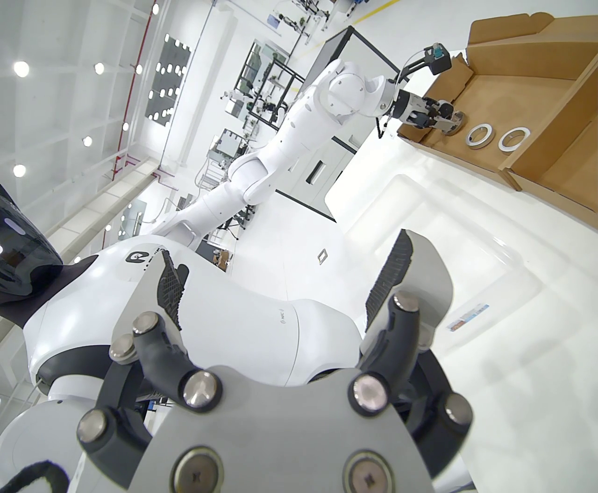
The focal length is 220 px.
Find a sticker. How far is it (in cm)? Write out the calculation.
Pixel: (472, 313)
Endpoints: (449, 330), (486, 303)
Size in the image = sqrt((486 - 449)**2 + (330 - 303)**2) = 46 px
Actual size ~ 7.1 cm
Depth = focal length * actual size / size in the image = 220 * 7.1 / 46 = 34.0 cm
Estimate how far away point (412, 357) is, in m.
0.061
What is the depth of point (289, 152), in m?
0.538
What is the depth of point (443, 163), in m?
0.486
